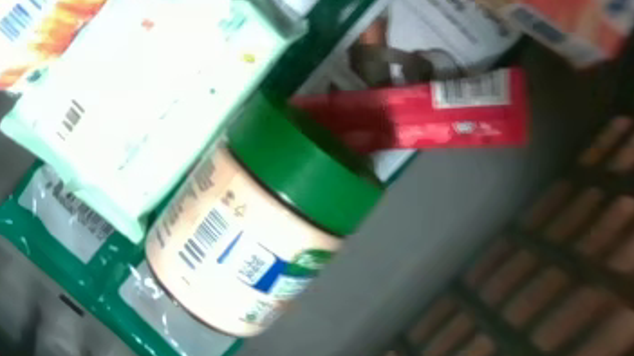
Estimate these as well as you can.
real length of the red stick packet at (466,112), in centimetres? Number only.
9.4
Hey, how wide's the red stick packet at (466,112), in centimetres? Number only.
2.6
